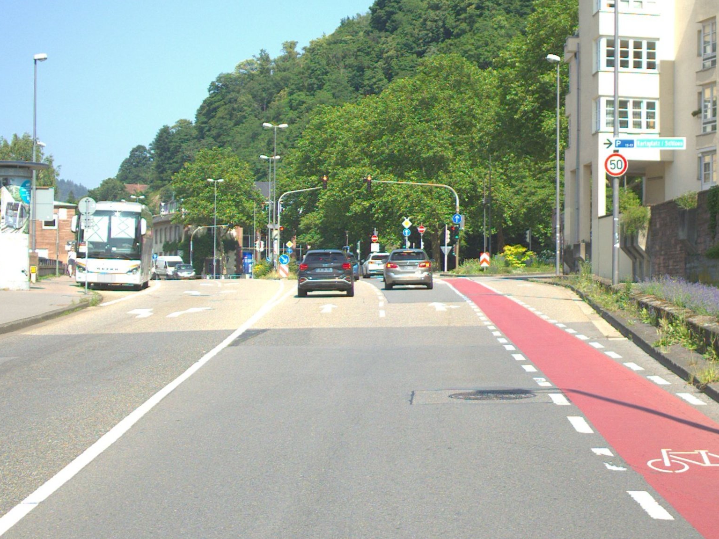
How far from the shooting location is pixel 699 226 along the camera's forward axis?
54105 mm

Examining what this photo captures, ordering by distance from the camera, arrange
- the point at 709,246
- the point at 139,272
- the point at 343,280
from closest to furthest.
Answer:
the point at 343,280, the point at 709,246, the point at 139,272

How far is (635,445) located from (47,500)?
463 centimetres

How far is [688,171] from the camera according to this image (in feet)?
235

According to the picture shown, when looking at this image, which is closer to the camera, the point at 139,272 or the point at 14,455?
the point at 14,455

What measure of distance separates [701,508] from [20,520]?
393cm

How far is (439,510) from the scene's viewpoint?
9240mm

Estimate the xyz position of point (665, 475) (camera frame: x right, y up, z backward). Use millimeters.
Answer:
(2066, -1379, -10779)

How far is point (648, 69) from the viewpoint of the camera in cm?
7136

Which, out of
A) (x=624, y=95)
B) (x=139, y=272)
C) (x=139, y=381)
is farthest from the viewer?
(x=624, y=95)

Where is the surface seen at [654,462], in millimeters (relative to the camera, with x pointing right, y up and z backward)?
(2080, -1355, -11264)

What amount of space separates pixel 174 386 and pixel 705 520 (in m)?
9.52

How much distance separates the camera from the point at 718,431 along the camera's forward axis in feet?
42.2

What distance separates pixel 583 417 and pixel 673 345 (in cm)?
701

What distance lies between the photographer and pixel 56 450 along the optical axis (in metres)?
12.2

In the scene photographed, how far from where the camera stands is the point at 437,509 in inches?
361

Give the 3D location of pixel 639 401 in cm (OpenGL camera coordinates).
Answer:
(264, -124, -1509)

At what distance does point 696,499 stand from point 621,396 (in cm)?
594

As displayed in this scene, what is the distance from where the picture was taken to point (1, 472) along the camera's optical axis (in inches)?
431

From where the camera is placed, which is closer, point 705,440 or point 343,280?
point 705,440

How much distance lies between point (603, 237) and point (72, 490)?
65527 millimetres

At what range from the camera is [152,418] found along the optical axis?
1418 cm

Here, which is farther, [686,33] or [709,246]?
[686,33]
